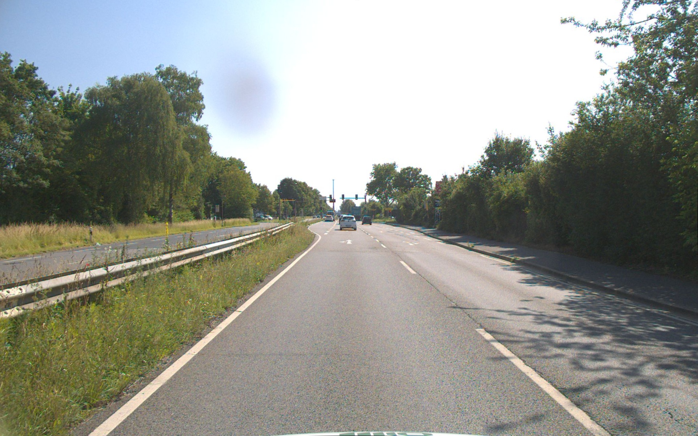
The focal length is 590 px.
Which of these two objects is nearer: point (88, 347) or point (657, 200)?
point (88, 347)

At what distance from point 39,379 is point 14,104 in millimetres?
45364

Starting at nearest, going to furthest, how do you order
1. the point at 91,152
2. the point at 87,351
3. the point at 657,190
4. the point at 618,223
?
the point at 87,351 < the point at 657,190 < the point at 618,223 < the point at 91,152

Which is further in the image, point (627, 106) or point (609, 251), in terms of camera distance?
point (609, 251)

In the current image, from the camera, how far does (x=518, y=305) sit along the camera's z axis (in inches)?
423

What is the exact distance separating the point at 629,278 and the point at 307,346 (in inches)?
426

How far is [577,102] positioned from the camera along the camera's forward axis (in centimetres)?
1906

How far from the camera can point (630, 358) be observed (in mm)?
6613

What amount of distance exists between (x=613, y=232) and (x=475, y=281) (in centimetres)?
666

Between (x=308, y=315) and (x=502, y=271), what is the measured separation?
9835mm

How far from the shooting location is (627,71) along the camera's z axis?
50.7ft

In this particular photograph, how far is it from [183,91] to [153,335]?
65.7m

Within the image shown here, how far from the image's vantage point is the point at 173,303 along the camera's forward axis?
7.77 metres

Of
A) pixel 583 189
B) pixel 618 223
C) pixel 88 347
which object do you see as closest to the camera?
pixel 88 347

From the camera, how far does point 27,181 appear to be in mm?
44730

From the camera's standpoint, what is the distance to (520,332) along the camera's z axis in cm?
780

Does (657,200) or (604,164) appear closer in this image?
(657,200)

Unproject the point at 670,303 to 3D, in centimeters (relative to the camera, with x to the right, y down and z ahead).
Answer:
(598, 160, 1109)

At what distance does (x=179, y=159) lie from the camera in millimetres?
57548

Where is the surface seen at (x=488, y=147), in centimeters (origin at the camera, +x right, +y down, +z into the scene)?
(932, -443, 4083)

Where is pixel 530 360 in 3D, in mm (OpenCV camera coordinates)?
(1914, 1511, 6372)

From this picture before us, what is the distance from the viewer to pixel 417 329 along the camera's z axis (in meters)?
8.01

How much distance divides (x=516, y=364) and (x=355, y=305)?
4.31m
